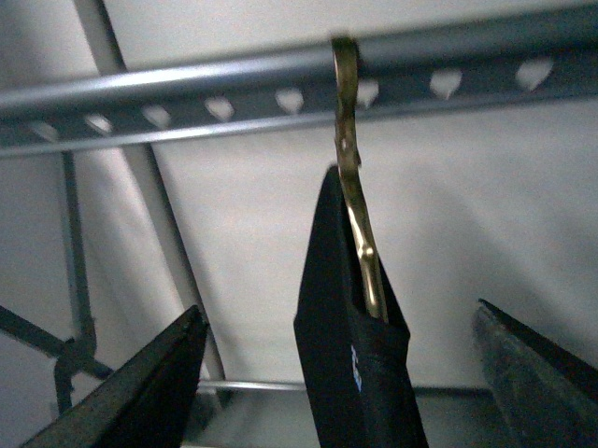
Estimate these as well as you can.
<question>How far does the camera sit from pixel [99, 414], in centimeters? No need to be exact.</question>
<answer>Estimated at 6 centimeters.</answer>
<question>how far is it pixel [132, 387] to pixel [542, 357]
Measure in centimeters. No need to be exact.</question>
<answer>It comes to 8 centimeters.</answer>
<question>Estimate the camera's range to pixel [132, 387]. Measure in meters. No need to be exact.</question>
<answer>I'd say 0.07 meters.</answer>
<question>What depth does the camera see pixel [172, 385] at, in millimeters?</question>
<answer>Maybe 81 millimeters.</answer>
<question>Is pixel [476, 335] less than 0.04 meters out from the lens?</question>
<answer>No.</answer>
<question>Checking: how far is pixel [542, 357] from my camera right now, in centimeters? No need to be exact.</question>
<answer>About 8 centimeters from the camera.</answer>
